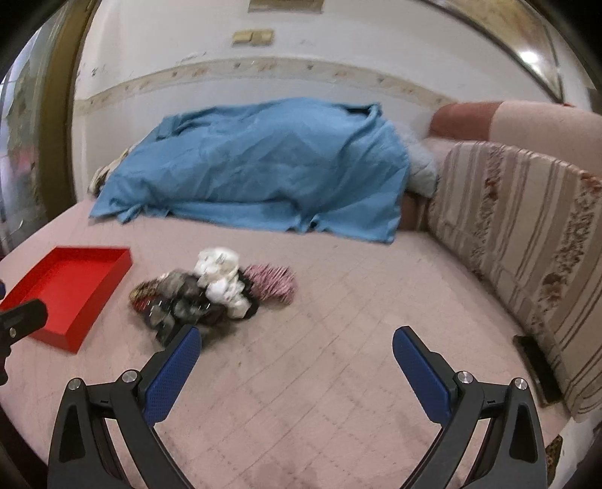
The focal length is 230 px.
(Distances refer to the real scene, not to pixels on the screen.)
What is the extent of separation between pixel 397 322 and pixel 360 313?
0.195ft

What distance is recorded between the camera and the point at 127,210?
1.789 ft

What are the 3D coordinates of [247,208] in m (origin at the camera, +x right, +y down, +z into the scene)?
(-0.135, -0.137, 0.600)

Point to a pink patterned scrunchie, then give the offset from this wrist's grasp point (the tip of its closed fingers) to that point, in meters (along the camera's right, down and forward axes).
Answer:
(273, 284), offset (-0.036, -0.001, 0.200)

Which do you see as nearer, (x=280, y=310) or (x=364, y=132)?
(x=280, y=310)

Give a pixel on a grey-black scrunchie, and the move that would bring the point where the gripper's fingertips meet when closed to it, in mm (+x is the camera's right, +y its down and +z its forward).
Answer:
(181, 297), offset (-130, 5, 103)

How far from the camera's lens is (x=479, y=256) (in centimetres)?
43.7

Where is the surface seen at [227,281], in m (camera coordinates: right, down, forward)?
(-0.079, 0.024, 0.254)

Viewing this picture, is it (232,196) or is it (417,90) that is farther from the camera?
(417,90)

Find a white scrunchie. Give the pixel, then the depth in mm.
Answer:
(220, 275), 249 mm

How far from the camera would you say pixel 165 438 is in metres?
0.136

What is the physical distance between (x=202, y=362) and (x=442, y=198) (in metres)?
0.711

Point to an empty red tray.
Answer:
(117, 275)

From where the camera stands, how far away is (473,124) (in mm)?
492

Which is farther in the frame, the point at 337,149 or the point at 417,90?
the point at 417,90

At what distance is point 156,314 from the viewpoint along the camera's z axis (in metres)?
0.217

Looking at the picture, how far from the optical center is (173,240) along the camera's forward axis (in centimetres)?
46.8

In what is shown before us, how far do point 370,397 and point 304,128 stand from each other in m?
0.620

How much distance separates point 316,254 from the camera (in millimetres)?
480

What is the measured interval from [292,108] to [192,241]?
1.738ft

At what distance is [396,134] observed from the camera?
1.990 ft
